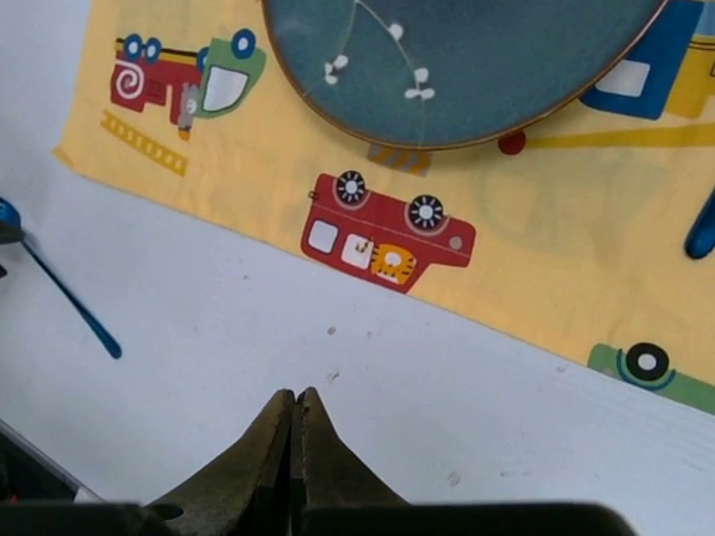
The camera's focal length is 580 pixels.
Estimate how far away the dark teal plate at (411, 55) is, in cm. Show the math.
Physical size ≈ 17.0 cm
Edge pixels: (278, 57), (618, 57)
Apparent size = 618 - 278 = 340 px
Depth = focal length × physical size / apparent size = 580 × 17.0 / 340 = 29.0 cm
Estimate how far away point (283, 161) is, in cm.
35.5
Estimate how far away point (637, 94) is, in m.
0.26
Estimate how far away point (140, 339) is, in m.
0.43
